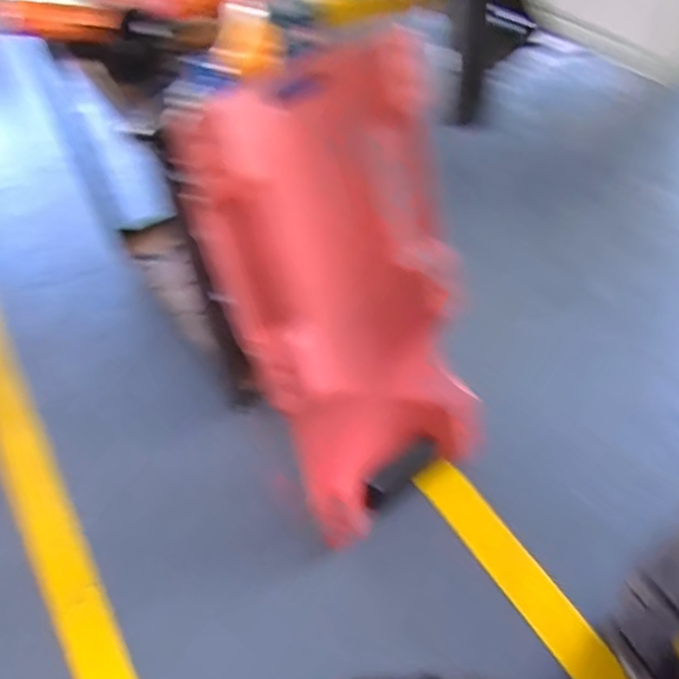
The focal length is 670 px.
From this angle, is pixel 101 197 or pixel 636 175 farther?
pixel 636 175

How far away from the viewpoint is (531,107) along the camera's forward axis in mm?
2332

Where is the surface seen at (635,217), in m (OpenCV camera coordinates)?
(1.094, -0.450, 2.479)

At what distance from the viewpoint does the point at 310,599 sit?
154.4 centimetres

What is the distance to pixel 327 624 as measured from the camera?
5.016 ft

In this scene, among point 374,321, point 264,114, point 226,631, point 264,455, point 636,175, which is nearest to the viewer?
point 264,114

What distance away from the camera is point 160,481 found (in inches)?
67.94

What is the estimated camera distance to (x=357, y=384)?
4.252 feet

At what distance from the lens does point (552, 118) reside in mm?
2357

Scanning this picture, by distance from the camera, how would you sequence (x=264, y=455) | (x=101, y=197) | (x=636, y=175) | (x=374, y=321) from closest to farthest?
1. (x=374, y=321)
2. (x=264, y=455)
3. (x=101, y=197)
4. (x=636, y=175)

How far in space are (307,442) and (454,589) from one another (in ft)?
1.722

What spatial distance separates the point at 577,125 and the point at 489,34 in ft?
1.545

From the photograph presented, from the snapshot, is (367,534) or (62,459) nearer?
(367,534)

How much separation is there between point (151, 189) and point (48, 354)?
581 millimetres

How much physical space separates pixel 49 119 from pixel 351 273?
138.3 cm

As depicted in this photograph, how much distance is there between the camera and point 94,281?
2.034 m

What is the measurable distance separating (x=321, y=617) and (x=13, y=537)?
31.19 inches

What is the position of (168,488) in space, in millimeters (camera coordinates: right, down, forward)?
(-438, 383, 1716)

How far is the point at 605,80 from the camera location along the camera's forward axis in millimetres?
2265

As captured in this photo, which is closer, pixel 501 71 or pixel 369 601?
pixel 369 601

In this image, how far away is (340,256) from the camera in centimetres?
120.0

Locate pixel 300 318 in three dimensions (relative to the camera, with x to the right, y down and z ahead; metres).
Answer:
(-0.070, -0.039, 1.217)

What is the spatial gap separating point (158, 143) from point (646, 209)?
1.953 metres
